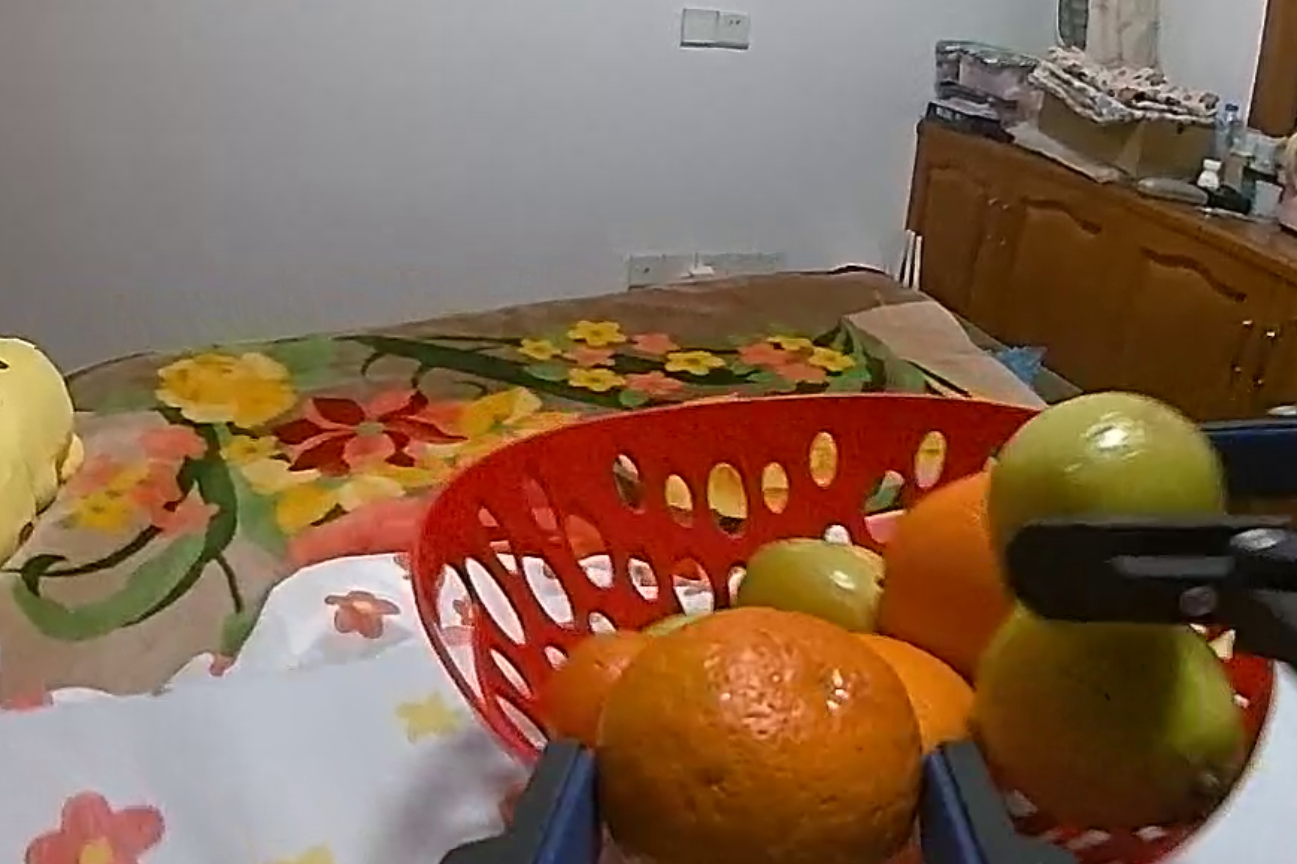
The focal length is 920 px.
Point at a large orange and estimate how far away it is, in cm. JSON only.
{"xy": [763, 751], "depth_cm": 10.8}
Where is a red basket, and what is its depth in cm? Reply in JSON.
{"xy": [623, 502], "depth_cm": 32.4}
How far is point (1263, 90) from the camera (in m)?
1.673
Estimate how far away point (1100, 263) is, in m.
1.764
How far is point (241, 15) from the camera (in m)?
1.432
